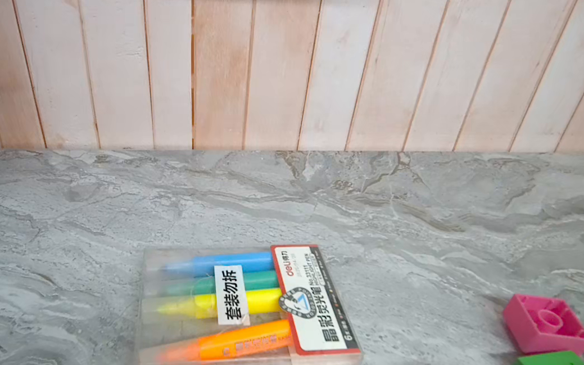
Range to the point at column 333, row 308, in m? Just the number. 0.258
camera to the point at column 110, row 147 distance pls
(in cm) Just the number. 45.1
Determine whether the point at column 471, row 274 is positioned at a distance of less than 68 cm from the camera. Yes.
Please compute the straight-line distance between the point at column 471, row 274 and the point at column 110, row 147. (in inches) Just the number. 16.0
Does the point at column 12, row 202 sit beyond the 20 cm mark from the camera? Yes.
